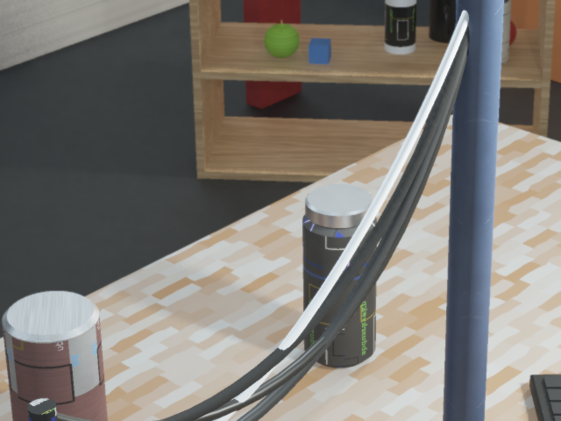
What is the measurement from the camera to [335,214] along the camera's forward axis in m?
1.30

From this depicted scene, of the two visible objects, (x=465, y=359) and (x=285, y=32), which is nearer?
(x=465, y=359)

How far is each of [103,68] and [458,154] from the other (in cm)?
280.1

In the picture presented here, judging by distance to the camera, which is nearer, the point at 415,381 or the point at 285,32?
the point at 415,381

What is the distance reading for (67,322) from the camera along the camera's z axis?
1226mm

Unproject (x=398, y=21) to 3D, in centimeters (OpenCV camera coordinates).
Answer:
(22.7, -36.3, 312.1)

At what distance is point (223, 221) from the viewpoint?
3026mm

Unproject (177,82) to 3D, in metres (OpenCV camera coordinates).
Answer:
(-0.231, -0.286, 3.636)

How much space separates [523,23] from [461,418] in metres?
2.63

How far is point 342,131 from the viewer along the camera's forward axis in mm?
3347

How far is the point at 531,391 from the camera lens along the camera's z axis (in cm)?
132.1

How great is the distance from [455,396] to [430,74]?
6.708 feet

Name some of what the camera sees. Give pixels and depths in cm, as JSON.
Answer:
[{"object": "jar", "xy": [320, 256], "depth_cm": 131.7}]

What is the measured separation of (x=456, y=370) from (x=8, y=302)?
1.82 m

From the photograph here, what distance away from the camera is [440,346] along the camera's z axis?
139.4cm

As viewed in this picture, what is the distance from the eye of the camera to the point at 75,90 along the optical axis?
3605mm

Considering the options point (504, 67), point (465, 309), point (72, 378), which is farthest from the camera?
point (504, 67)

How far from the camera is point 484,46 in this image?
0.94 m
